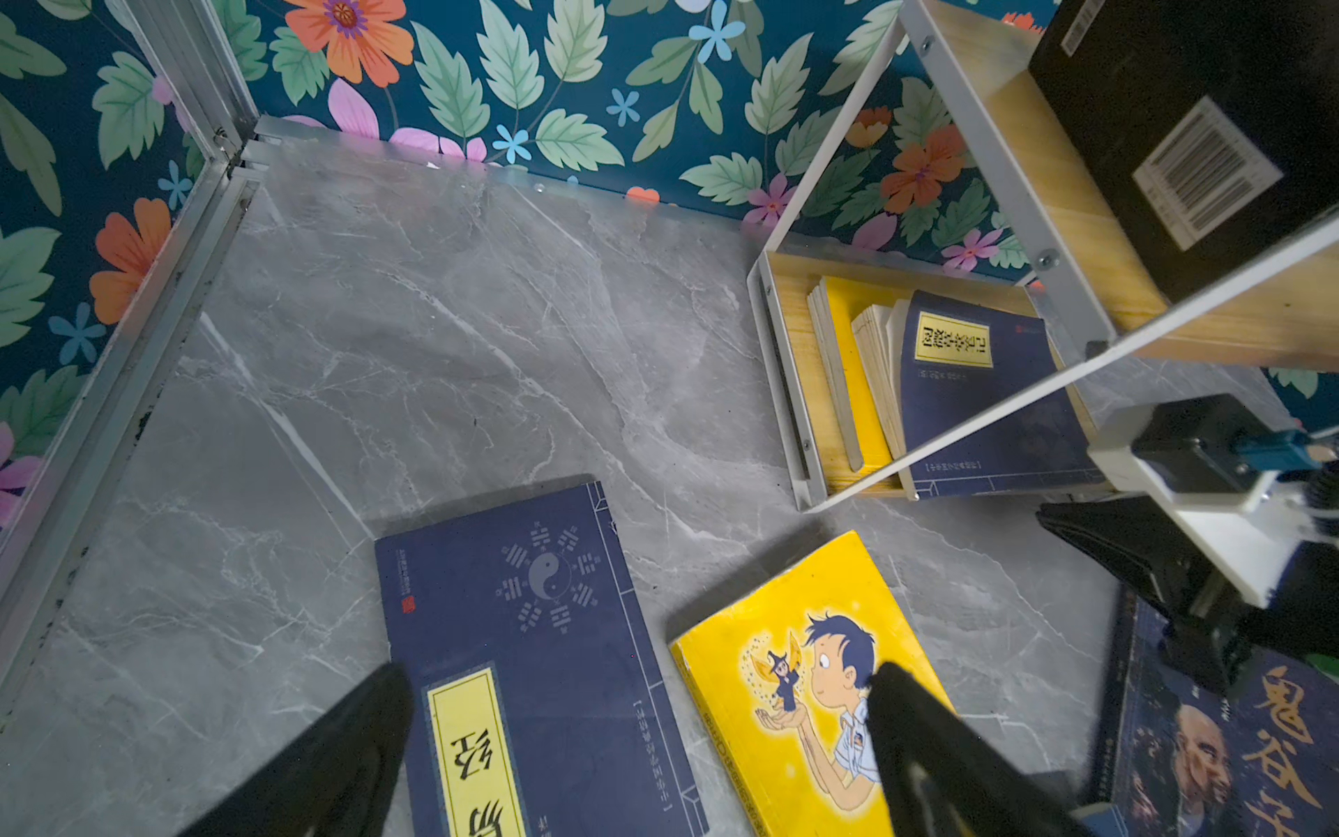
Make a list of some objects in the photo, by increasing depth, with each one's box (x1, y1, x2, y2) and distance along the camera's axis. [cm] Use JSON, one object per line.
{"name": "dark blue book", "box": [376, 482, 707, 837], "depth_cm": 25.0}
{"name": "yellow book", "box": [671, 531, 952, 837], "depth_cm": 27.5}
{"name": "dark blue book", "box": [898, 291, 1104, 497], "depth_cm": 33.5}
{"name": "yellow book", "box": [810, 276, 913, 475], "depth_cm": 35.5}

